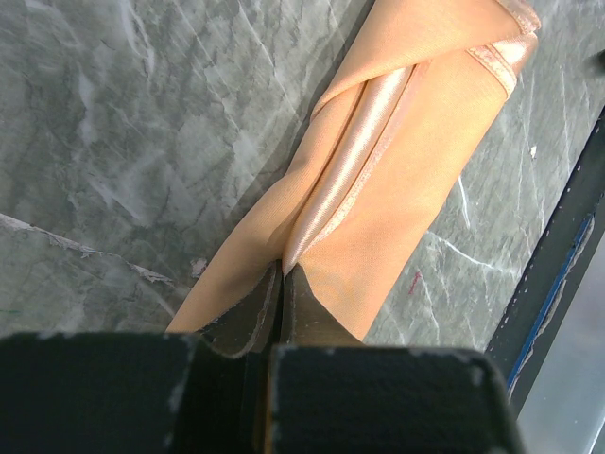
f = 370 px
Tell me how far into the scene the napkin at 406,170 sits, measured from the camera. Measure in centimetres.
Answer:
approx. 16cm
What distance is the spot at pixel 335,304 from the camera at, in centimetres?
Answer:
approx. 16cm
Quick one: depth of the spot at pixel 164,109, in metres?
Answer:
approx. 0.12m
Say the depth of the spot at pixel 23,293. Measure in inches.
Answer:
approx. 4in
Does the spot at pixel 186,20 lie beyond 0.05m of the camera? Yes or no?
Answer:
yes
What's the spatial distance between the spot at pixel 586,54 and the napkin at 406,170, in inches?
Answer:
approx. 9in
